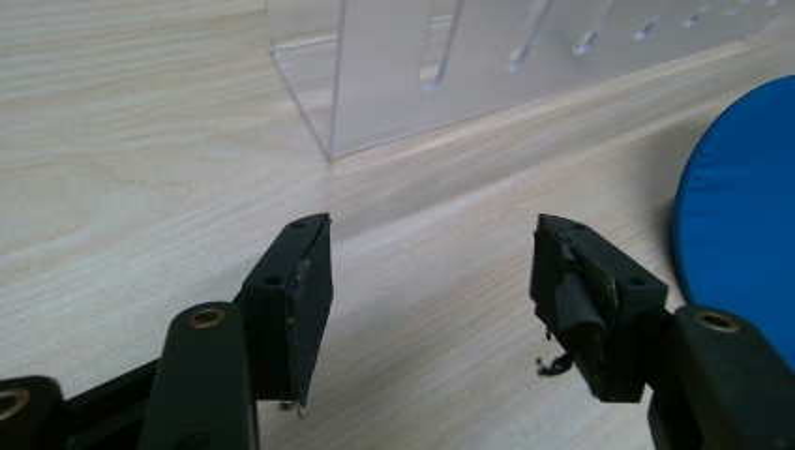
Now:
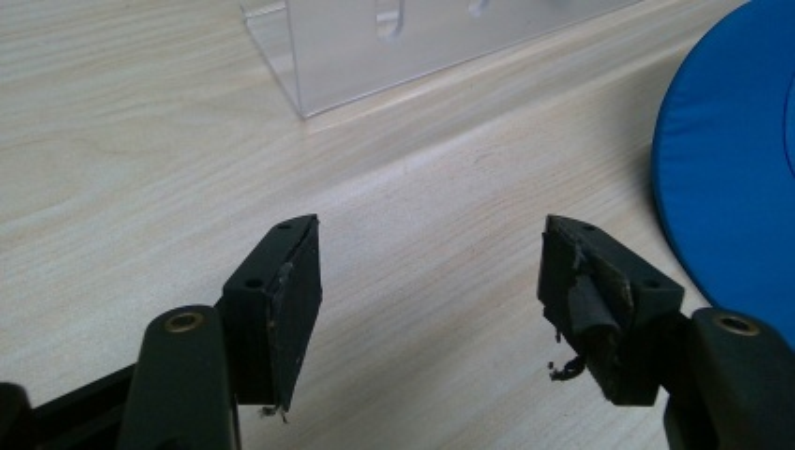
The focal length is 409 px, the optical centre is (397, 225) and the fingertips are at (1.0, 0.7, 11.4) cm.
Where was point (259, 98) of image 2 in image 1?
[285, 134]
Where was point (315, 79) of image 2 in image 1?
[352, 118]
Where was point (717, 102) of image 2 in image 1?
[738, 171]
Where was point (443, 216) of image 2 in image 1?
[471, 271]
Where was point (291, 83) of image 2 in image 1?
[321, 120]
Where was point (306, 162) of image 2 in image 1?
[332, 205]
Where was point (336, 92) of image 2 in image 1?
[367, 136]
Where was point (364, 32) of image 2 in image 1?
[403, 80]
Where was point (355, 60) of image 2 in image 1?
[391, 107]
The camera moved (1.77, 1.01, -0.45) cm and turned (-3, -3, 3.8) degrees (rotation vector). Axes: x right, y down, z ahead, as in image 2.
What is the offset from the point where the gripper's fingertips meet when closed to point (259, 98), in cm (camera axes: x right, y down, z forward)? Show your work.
In image 1: (285, 134)
Lens distortion: small
Without the rotation = (285, 134) rotated by (3, 3, -3.8) degrees = (300, 120)
Parallax in x = 300 - 259 = 41 px
Pixels from centre = 300 - 397 = -97 px
Depth = (focal length * move right - pixels from centre * move ahead) / parallax = (409 * 1.77 - (-97) * (-0.45)) / 41 = (723.93 - 43.65) / 41 = 680.28 / 41 = 16.6 cm
Right of the camera = (x - centre x) * depth / focal length = (259 - 397) * 16.6 / 409 = -5.6 cm
Down from the camera = (y - centre y) * depth / focal length = (98 - 225) * 16.6 / 409 = -5.2 cm
Offset = (right, down, depth) - fingertips = (-5.6, -5.2, 16.6) - (1.0, 0.7, 11.4) = (-6.6, -5.9, 5.2) cm
Would closing now pinch that exact spot? no
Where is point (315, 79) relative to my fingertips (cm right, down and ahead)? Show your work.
In image 1: (352, 118)
Lens distortion: small
Without the rotation = (352, 118) rotated by (3, 3, -3.8) degrees = (365, 98)
Parallax in x = 365 - 315 = 50 px
Pixels from centre = 365 - 397 = -32 px
Depth = (focal length * move right - pixels from centre * move ahead) / parallax = (409 * 1.77 - (-32) * (-0.45)) / 50 = (723.93 - 14.4) / 50 = 709.53 / 50 = 14.2 cm
Right of the camera = (x - centre x) * depth / focal length = (315 - 397) * 14.2 / 409 = -2.8 cm
Down from the camera = (y - centre y) * depth / focal length = (79 - 225) * 14.2 / 409 = -5.1 cm
Offset = (right, down, depth) - fingertips = (-2.8, -5.1, 14.2) - (1.0, 0.7, 11.4) = (-3.8, -5.8, 2.8) cm
Would closing now pinch that exact spot? no
